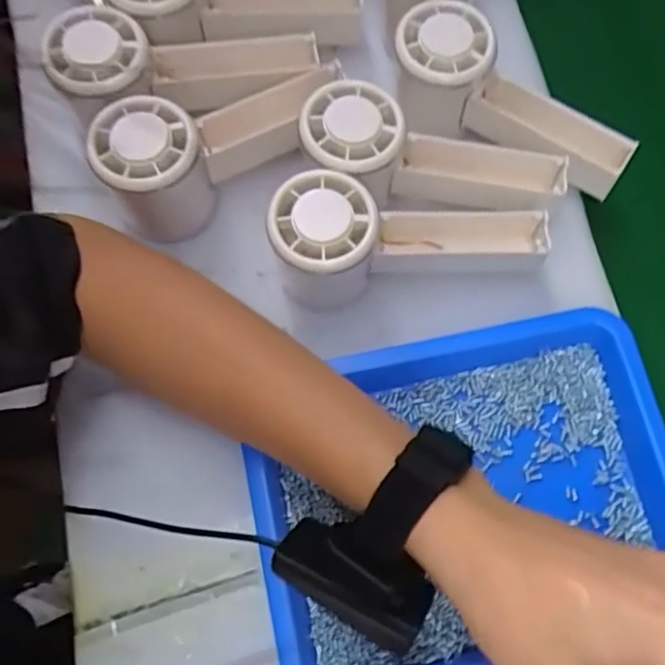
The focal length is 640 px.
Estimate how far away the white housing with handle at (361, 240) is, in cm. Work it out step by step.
Endpoints: (277, 265), (545, 211)
Actual size: about 15.4 cm
Size in the image = sqrt((545 - 277)^2 + (265 - 211)^2) = 273 px
Depth = focal length * actual size / size in the image = 640 * 15.4 / 273 = 36.1 cm
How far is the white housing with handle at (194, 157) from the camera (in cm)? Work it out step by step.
Endpoints: (95, 117), (340, 75)
Actual size: about 14.4 cm
Size in the image = sqrt((340 - 95)^2 + (117 - 75)^2) = 249 px
Depth = focal length * actual size / size in the image = 640 * 14.4 / 249 = 37.0 cm
